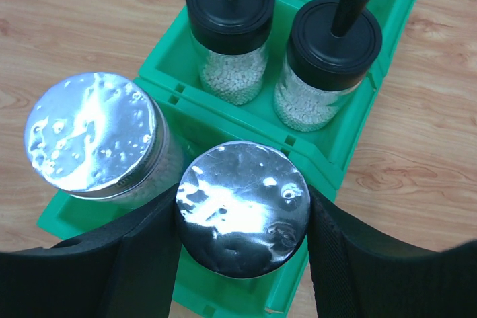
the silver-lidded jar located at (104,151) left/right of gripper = Left.
